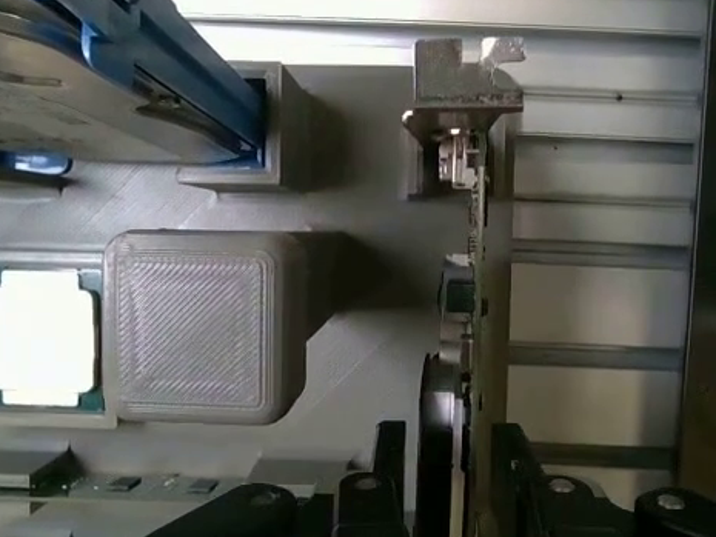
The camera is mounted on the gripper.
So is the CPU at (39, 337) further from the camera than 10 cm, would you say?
Yes.

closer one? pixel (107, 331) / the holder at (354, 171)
Pixel (107, 331).

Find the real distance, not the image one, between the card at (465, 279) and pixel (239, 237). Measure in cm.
~7.8 cm.

